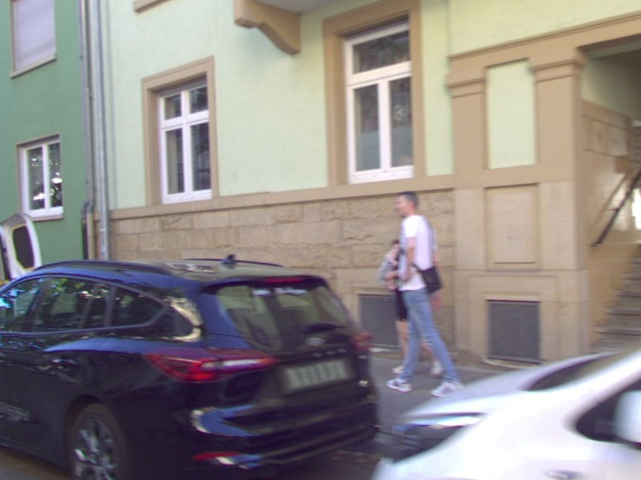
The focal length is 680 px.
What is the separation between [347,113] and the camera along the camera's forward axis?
8504mm

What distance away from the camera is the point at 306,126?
8.74 meters

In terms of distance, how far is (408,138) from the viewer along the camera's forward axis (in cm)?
832

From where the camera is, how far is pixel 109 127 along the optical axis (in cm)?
1186

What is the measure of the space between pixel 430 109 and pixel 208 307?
4581mm

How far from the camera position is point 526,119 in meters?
6.69

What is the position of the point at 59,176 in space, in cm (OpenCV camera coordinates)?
(-501, -117, 1317)

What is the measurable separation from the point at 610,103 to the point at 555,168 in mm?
1283

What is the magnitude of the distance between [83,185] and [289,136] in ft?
17.6

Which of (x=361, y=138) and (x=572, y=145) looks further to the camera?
(x=361, y=138)

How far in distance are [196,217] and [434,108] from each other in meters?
4.30

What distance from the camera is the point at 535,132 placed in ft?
21.8

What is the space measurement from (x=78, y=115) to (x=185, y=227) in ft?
12.5

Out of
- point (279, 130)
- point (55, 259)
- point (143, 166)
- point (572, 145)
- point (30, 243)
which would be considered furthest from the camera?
point (143, 166)

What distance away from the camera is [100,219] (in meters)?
11.6

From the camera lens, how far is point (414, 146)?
7.59m

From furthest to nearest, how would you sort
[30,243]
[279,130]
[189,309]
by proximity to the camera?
[279,130] > [30,243] > [189,309]

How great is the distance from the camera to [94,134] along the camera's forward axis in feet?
40.0

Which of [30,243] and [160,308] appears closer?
[160,308]

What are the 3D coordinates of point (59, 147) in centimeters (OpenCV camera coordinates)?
(-495, -170, 1303)

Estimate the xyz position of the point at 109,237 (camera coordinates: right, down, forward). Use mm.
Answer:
(-3627, -30, 11795)

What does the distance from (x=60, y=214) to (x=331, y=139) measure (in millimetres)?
6911
